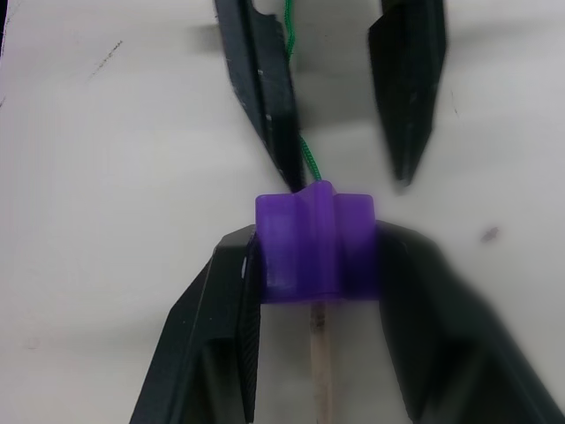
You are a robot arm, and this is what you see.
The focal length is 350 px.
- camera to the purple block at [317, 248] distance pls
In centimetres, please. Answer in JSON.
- {"value_cm": 8.2}
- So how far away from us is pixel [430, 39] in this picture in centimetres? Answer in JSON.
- {"value_cm": 9.4}
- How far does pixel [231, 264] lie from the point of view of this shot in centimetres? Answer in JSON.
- {"value_cm": 7.3}
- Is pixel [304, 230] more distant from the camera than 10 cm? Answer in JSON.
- {"value": false}
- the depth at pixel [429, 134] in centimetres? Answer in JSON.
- {"value_cm": 10.1}
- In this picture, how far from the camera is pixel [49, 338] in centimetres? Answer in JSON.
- {"value_cm": 10.3}
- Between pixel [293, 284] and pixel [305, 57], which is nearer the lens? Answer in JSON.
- {"value": "pixel [293, 284]"}
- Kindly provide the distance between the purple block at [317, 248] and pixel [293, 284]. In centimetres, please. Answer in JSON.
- {"value_cm": 1.1}
